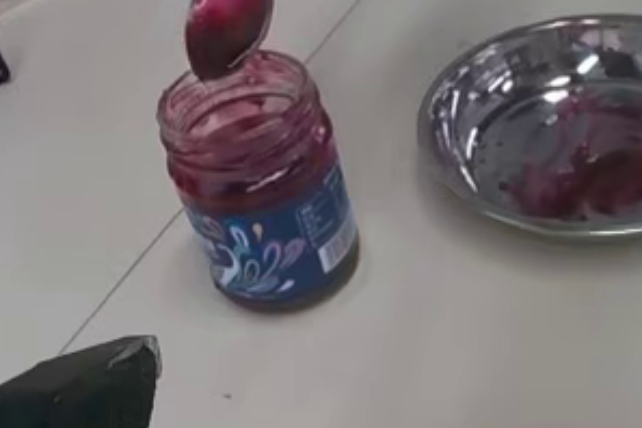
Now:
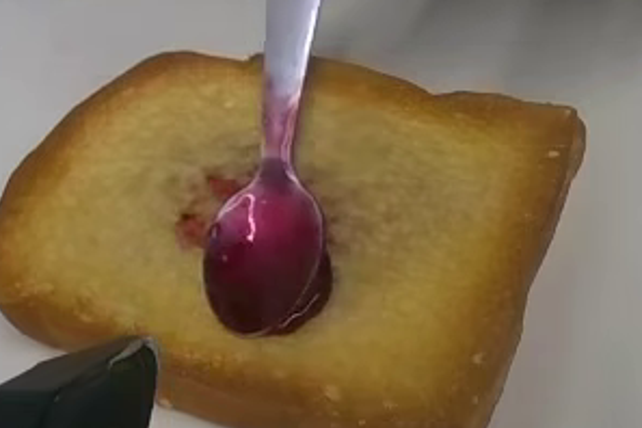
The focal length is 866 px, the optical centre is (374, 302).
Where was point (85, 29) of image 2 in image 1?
[319, 373]
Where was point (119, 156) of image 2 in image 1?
out of view
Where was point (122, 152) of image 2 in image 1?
out of view
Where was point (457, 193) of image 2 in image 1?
out of view
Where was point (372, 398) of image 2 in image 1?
out of view
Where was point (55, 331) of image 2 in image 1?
out of view
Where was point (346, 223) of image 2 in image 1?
out of view
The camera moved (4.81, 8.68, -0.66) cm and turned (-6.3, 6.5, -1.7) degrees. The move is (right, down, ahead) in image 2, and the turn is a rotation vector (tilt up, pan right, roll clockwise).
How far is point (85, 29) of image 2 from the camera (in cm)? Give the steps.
Match in image 1: (319, 373)
Lens distortion: small
Without the rotation = (319, 373) rotated by (6.3, -6.5, 1.7) degrees = (219, 275)
Disparity in y = 275 - 29 = 246 px
Pixels from centre = 275 - 302 = -27 px
Depth = (focal length * move down - pixels from centre * move ahead) / disparity = (866 * 8.68 - (-27) * (-0.66)) / 246 = (7516.88 - 17.82) / 246 = 7499.06 / 246 = 30.5 cm
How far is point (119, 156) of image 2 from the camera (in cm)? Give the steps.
Match in image 1: out of view, so can't triangulate
Estimated depth ≈ 23.0 cm
